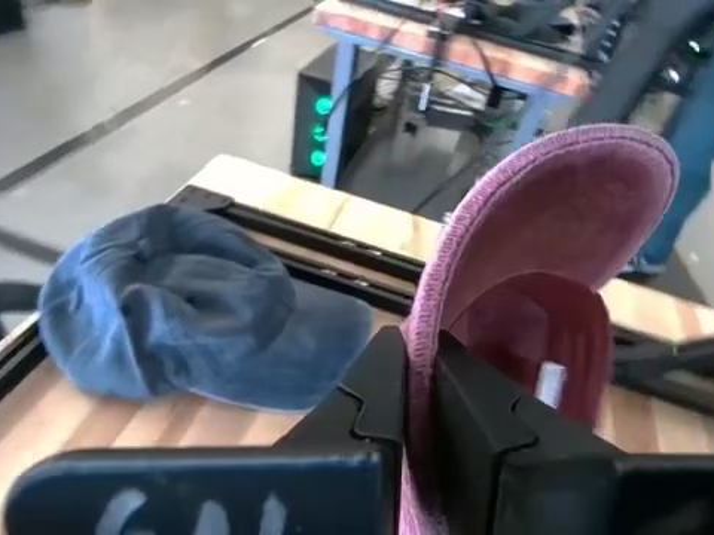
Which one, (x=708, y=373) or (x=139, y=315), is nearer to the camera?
(x=139, y=315)

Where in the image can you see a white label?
(549, 378)

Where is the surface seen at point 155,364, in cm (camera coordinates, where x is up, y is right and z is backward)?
(-7.5, -15.3, -37.5)

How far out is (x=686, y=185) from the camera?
5.733 feet

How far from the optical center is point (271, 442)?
15.33 inches

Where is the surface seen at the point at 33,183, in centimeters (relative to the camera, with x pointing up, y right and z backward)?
(33.8, -129.9, -199.4)

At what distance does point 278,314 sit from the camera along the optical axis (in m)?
0.414

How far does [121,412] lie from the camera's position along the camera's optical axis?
1.287ft

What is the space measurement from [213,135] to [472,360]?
2602 millimetres

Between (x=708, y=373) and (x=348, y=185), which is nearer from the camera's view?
(x=708, y=373)

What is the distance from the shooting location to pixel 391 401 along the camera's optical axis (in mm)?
71

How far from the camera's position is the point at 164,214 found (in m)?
0.445

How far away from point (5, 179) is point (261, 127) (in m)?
1.169

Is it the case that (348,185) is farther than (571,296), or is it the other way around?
(348,185)

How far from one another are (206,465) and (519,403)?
5.0 cm

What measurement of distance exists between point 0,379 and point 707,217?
3119mm

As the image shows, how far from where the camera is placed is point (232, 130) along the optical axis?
8.428ft

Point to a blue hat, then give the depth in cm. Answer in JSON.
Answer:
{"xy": [186, 303], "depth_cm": 39.1}

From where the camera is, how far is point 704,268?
2.183m
